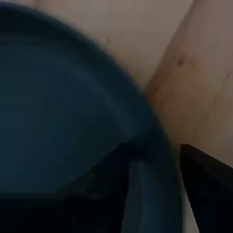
(1) At what distance from the camera does the black-grey plate at pixel (21, 110) appear? Reply in plain English.
Solution: Estimated at 120 mm.
(2) What is the lateral distance, with direction, from the gripper tips to the black-grey plate at pixel (21, 110)? Reply in plain English.
Solution: About 78 mm to the left.
